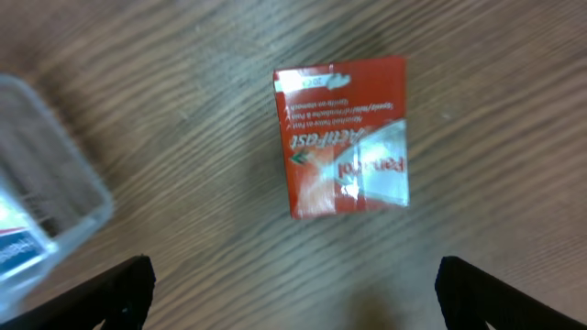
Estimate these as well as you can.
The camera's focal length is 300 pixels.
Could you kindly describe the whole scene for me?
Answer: A red medicine box with white lettering lies on a brown wood-grain surface. At the left edge, a blurry pale grey container is partly in view, with something white and blue at its lower part. Dark gripper tips poke in at the two bottom corners.
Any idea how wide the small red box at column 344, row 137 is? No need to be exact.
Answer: about 68 millimetres
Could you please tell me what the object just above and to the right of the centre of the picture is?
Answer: It is a small red box of Panadol ActiFast with its text upside down.
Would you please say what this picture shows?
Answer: The picture shows a small red and silvery medicine box on a wooden surface, with part of a pale container at the left and two dark gripper tips at the bottom.
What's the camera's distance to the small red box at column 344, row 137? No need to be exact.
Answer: about 163 millimetres
